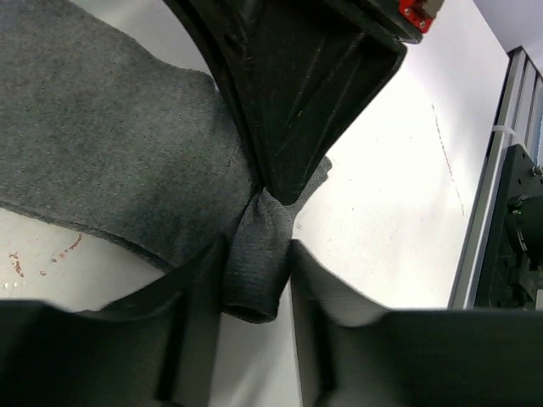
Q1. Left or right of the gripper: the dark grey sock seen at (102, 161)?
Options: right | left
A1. left

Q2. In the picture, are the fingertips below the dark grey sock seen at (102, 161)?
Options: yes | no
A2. yes

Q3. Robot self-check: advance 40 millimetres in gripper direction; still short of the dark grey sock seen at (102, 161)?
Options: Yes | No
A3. No

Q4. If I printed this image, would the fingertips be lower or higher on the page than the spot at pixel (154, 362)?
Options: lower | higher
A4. higher

